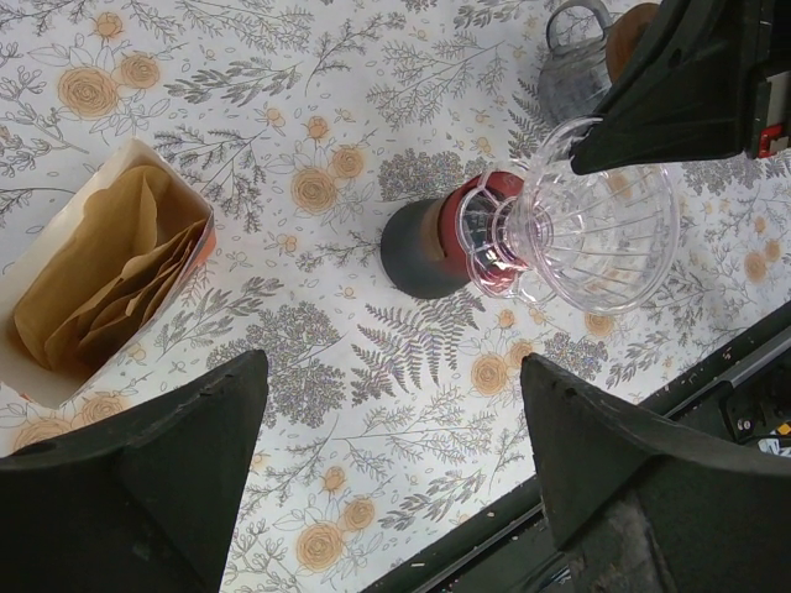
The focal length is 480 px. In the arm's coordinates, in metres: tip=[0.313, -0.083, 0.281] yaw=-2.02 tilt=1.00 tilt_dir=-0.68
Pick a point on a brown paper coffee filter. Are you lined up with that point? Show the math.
Brown paper coffee filter: at (116, 231)
Spot straight below the gripper: (284, 351)
Offset right in the image ≈ -0.112 m
Offset up in the image ≈ 0.070 m
Image right, in the arm's axes = (cos(yaw), sin(yaw)) = (cos(-2.02), sin(-2.02)) = (-0.434, -0.901)
Image up, in the arm's axes = (-sin(yaw), cos(yaw)) = (0.901, -0.434)
Move = offset right * image right + offset up * image up = -0.112 * (-0.434, -0.901) + 0.070 * (0.901, -0.434) = (0.112, 0.071) m
New position = tip + move = (0.313, -0.083) + (0.112, 0.071) = (0.425, -0.012) m
Distance to move = sqrt(0.112^2 + 0.071^2) = 0.133 m
Lined up (within 0.02 m)? 0.133 >= 0.02, so no
